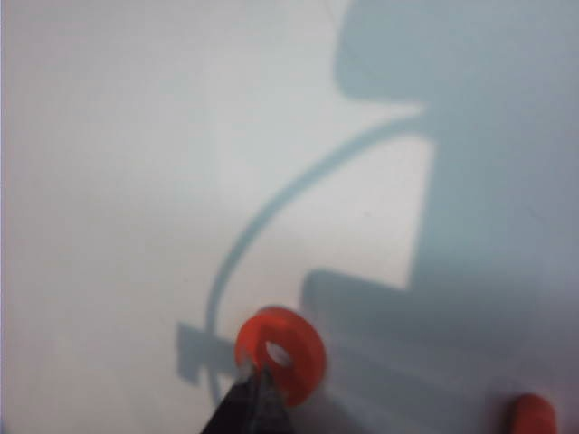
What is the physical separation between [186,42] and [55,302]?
11.1 cm

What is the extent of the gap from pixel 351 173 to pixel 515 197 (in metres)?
0.034

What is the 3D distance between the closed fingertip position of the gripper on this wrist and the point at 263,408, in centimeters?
1.5

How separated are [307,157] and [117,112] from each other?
0.221 ft

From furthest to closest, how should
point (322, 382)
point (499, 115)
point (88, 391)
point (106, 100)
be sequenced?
point (88, 391) → point (106, 100) → point (322, 382) → point (499, 115)

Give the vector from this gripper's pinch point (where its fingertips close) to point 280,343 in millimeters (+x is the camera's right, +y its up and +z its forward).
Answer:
(5, 5, 9)

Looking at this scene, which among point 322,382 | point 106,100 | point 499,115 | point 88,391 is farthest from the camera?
point 88,391

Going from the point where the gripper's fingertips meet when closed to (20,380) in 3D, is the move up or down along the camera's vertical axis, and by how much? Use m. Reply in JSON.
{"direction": "down", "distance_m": 0.035}

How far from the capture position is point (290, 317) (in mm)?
105

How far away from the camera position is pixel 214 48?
108 millimetres

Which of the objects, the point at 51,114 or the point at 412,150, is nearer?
the point at 412,150

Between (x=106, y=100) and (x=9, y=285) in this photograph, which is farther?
(x=9, y=285)

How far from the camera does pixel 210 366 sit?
12.4 centimetres

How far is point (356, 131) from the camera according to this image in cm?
9.3

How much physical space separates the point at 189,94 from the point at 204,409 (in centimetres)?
9.4

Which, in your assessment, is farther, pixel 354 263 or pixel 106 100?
pixel 106 100

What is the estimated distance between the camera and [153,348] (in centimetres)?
13.5

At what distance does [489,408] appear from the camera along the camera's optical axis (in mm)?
87

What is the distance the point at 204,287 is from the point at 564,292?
0.089 m

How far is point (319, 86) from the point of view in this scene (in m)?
0.096

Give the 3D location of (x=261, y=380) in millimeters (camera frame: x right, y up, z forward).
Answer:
(-7, -36, 89)

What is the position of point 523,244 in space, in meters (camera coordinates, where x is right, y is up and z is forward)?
(0.044, -0.006, 0.080)

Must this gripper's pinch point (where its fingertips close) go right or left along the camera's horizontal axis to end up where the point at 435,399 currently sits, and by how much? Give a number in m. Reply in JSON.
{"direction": "right", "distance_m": 0.041}

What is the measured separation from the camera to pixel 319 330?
0.104 metres

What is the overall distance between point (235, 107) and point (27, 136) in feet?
0.310

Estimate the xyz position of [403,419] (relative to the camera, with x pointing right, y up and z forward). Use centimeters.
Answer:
(2.5, -4.8, 9.7)

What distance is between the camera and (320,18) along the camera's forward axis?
0.094 metres
